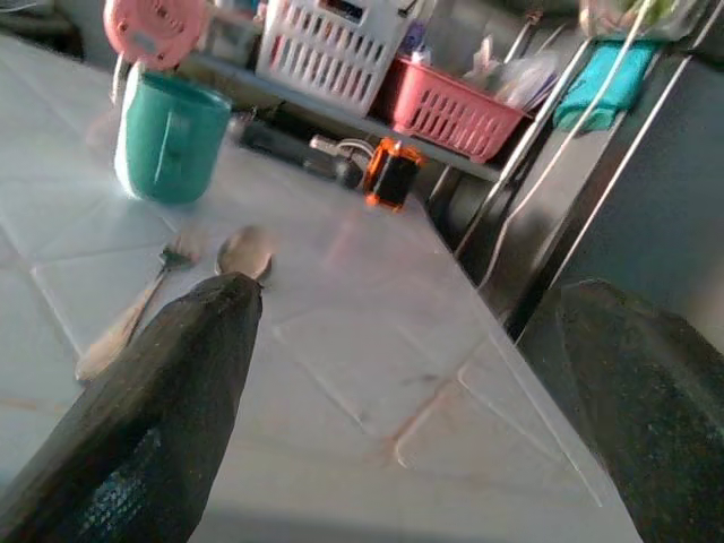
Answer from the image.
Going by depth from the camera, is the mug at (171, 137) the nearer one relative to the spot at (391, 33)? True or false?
True.
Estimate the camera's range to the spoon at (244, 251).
34 centimeters.
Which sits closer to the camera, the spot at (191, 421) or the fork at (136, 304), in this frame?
The spot at (191, 421).
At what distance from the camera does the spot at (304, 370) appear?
27 centimeters.
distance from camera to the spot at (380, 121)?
87 centimeters.
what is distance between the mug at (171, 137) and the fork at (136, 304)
15 centimeters.
